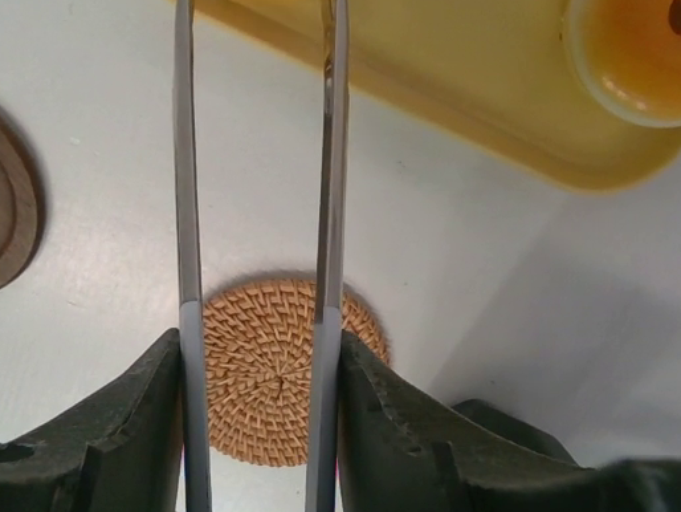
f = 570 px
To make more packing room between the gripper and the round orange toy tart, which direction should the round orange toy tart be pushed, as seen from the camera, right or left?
Right
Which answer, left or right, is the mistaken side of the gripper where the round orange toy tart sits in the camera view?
Left
